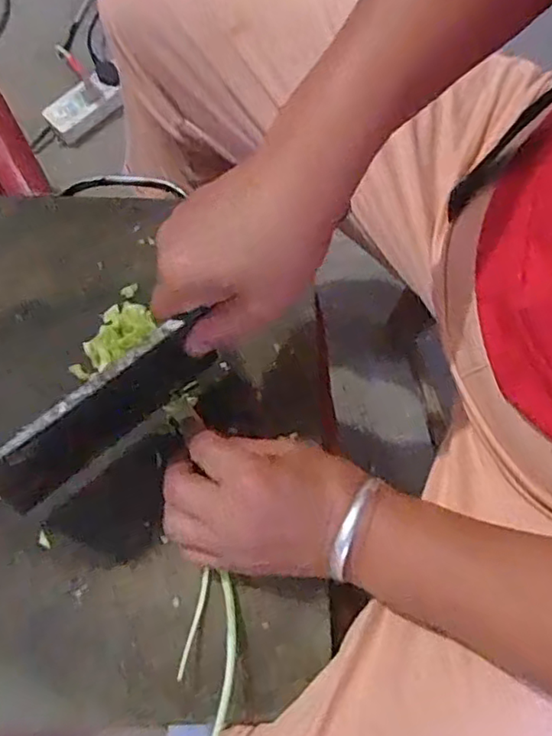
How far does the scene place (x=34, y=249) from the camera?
44.2 cm

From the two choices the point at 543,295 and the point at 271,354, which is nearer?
the point at 543,295

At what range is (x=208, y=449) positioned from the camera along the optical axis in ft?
1.143

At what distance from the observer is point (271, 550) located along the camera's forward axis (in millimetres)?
336

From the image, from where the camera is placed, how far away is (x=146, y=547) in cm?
37.9

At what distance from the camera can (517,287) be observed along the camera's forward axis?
0.327 meters

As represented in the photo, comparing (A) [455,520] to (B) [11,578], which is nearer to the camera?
(A) [455,520]

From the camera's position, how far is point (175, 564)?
37.6 centimetres

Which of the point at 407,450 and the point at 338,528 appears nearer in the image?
the point at 338,528

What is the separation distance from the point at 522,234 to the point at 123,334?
0.840 feet

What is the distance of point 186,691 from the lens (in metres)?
0.351

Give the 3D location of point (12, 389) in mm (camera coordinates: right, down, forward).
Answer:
(-180, 15, 408)

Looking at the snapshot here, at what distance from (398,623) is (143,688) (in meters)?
0.157

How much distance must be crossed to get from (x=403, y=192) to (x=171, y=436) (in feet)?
0.788

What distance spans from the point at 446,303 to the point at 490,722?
9.64 inches

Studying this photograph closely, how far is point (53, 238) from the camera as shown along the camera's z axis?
44.5cm

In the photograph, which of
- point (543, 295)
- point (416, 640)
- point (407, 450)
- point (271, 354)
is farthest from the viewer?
point (407, 450)

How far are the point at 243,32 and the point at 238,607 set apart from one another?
388 millimetres

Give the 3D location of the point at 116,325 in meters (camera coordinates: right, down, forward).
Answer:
(-0.111, -0.029, 0.416)

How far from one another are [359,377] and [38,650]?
0.563 metres

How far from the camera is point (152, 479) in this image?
389mm

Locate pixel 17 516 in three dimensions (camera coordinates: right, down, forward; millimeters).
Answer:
(-164, 94, 376)

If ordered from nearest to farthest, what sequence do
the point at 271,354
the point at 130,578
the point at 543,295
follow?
the point at 543,295 < the point at 130,578 < the point at 271,354
